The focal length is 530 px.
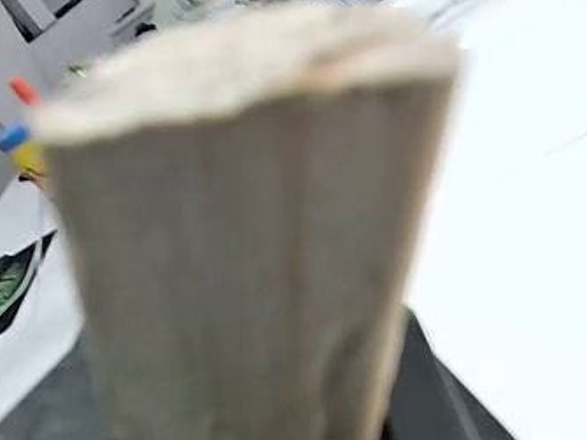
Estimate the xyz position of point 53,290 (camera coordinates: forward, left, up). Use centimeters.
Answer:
(71.7, 34.0, -9.9)

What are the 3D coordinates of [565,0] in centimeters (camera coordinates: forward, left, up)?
(58.6, -26.7, 21.5)

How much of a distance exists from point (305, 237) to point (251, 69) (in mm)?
16

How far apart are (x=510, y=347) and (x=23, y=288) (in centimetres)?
71.8

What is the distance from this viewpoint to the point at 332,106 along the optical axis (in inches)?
1.77

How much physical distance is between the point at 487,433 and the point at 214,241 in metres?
0.039

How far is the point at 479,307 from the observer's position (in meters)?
0.333

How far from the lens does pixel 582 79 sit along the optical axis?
18.27 inches

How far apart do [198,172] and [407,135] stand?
0.018 meters

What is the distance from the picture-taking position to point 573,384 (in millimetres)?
270

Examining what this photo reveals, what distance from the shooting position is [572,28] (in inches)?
21.04

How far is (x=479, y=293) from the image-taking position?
0.342 meters

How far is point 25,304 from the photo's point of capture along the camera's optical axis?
2.403 ft

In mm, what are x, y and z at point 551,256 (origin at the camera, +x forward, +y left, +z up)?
(338, -153, -23)

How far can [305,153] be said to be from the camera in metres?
0.046

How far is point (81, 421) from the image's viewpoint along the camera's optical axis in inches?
2.28

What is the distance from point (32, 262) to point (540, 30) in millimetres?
778

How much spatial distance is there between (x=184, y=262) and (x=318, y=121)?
0.057 ft
